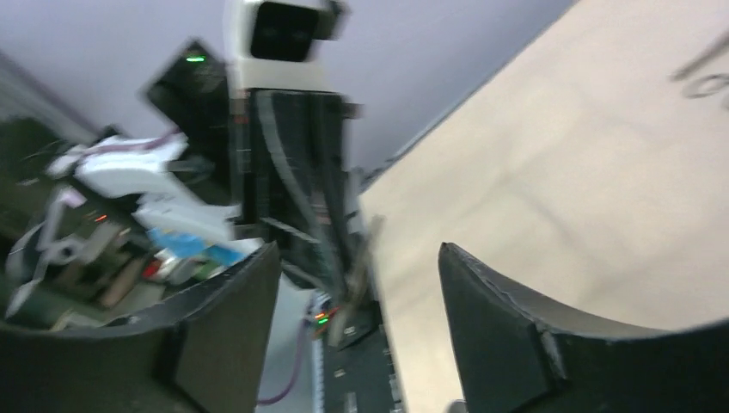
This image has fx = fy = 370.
The actual distance between pixel (315,114) and pixel (525,298) is close to 16.2 centimeters.
The distance between the lens and pixel (691,42) is 38.3 centimeters.
Ranking pixel (525,298) and pixel (517,227) by depth, the farther comes out as pixel (517,227).
Measured in 3D, the distance from pixel (404,48) to pixel (225,46) is 31.6 centimeters.
